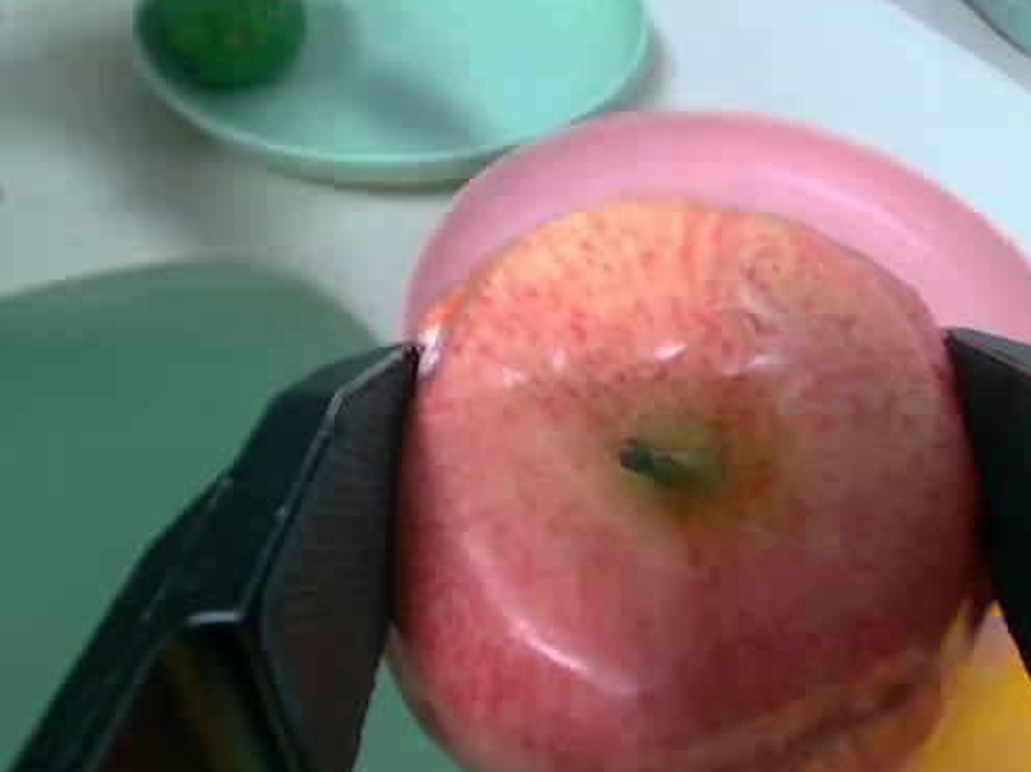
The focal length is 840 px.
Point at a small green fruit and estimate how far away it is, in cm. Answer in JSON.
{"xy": [224, 30], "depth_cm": 28.8}
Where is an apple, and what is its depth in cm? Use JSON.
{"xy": [680, 495], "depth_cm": 8.2}
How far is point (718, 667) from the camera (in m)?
0.072
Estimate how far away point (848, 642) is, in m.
0.073
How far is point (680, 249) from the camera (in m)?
0.094
